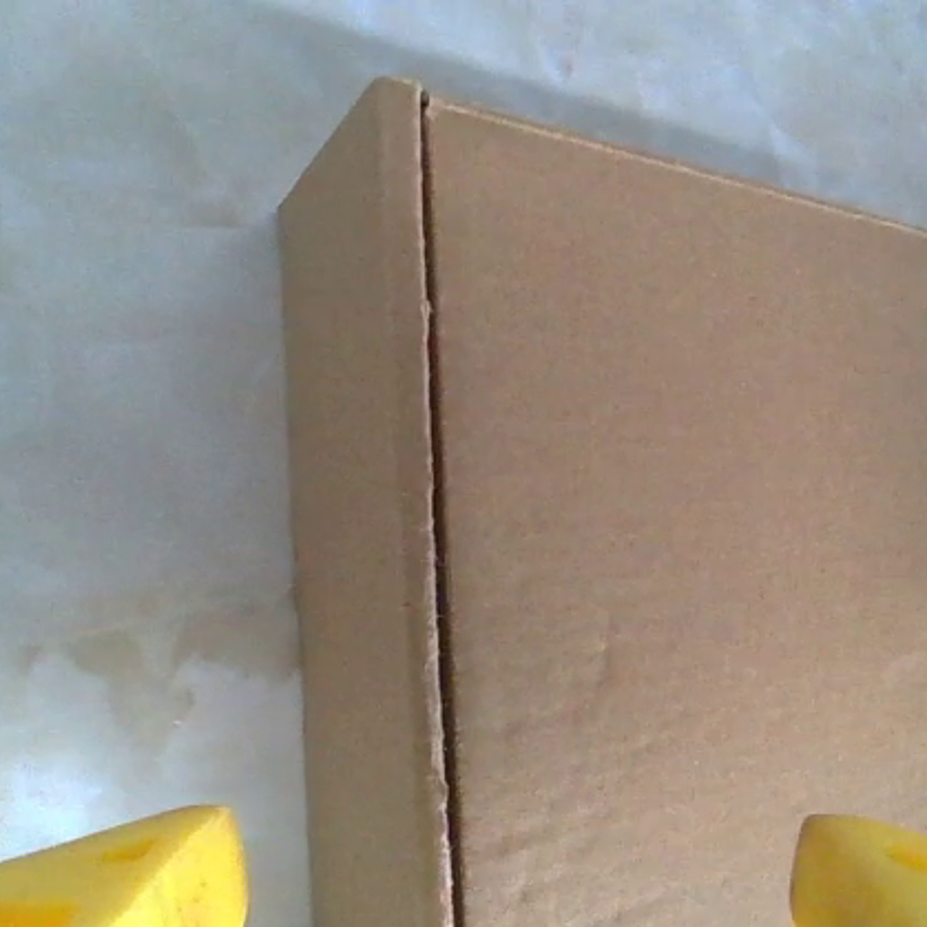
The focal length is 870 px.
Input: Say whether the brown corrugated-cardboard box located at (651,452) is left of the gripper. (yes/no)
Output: No.
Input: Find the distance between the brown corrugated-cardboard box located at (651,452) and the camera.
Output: 0.137 metres.
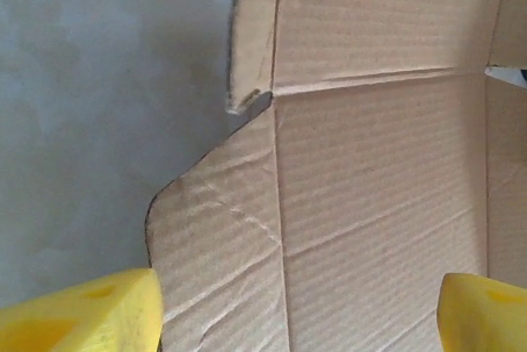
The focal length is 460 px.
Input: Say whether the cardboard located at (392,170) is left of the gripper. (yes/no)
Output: No.
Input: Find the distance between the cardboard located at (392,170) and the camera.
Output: 0.173 metres.
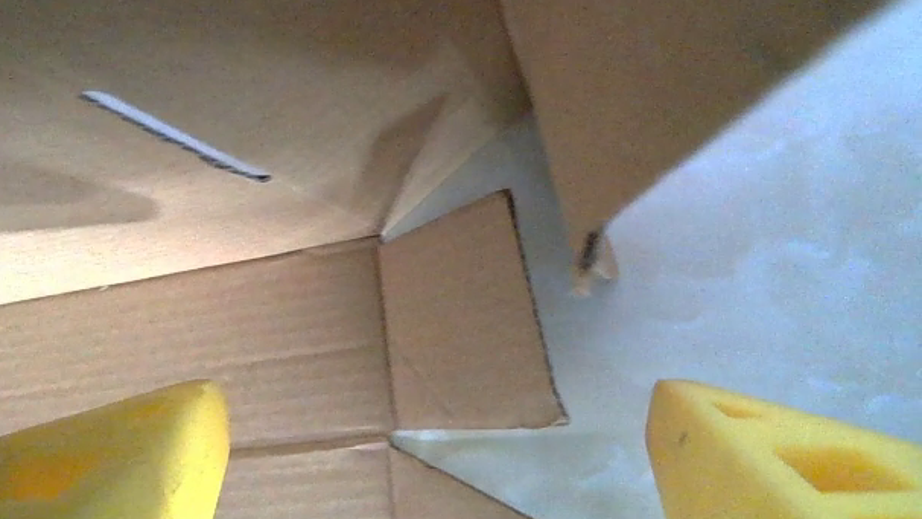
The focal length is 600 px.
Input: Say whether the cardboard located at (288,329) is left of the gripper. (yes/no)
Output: Yes.
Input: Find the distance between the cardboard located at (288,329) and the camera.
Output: 0.156 metres.
